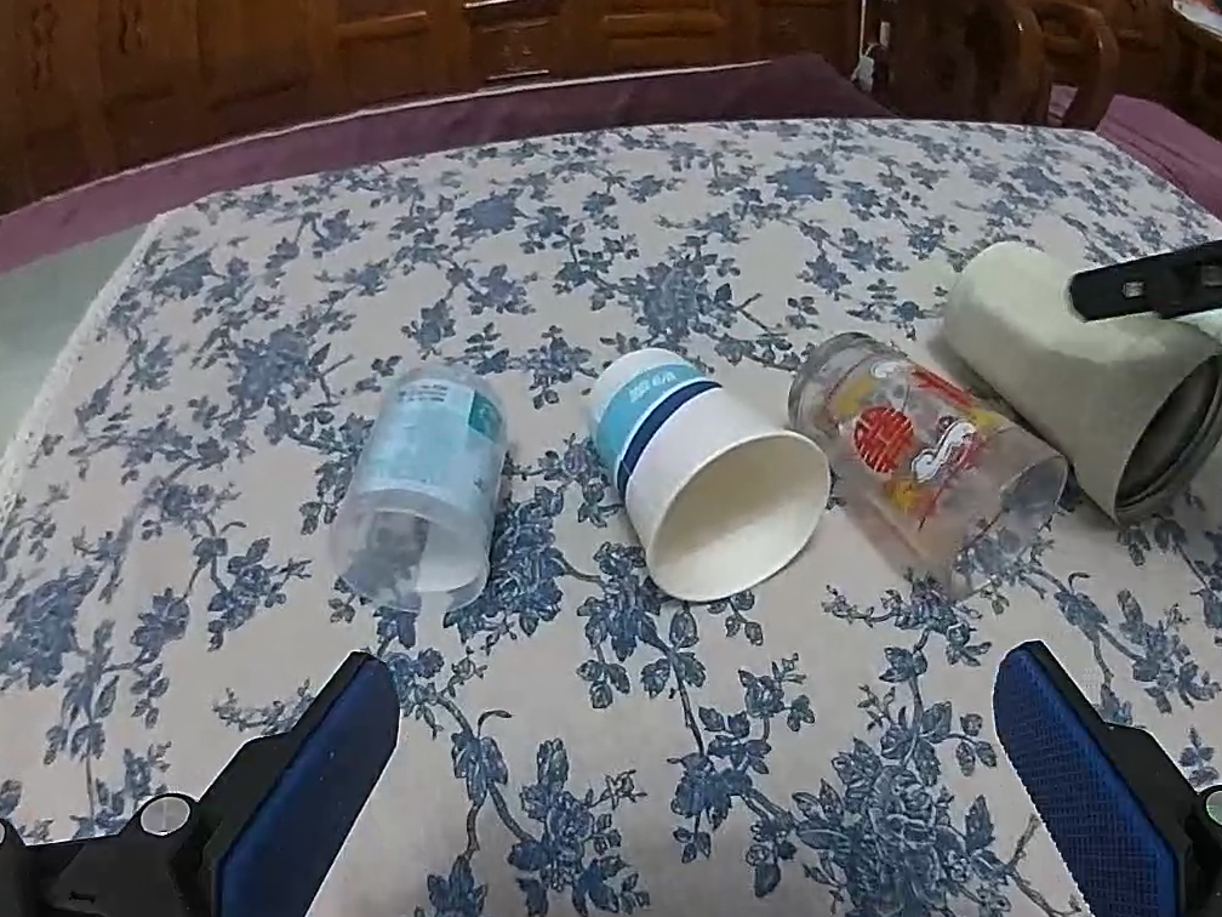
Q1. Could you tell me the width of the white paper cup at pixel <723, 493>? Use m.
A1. 0.060 metres

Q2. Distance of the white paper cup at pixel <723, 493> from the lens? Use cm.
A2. 25.4 centimetres

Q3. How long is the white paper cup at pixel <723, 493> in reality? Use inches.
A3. 3.8 inches

